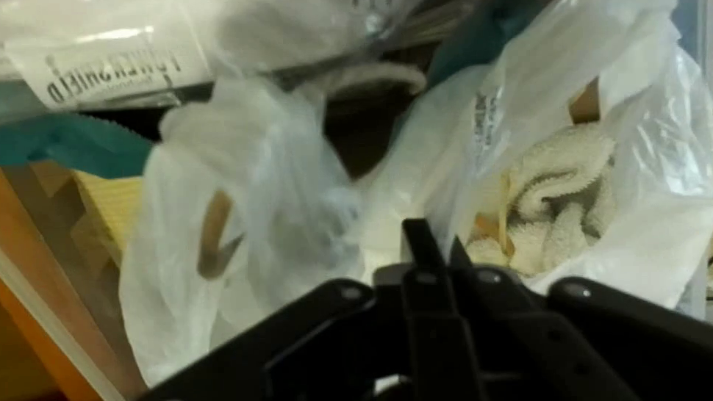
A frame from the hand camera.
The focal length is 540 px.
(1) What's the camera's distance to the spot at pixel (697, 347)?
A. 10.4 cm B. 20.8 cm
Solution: A. 10.4 cm
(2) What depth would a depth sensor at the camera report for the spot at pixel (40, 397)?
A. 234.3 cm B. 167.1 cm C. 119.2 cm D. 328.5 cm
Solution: B. 167.1 cm
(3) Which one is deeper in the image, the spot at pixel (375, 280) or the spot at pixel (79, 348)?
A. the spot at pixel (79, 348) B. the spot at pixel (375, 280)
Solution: A. the spot at pixel (79, 348)
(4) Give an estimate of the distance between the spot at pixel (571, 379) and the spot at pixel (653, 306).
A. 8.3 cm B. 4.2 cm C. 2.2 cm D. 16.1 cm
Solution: B. 4.2 cm
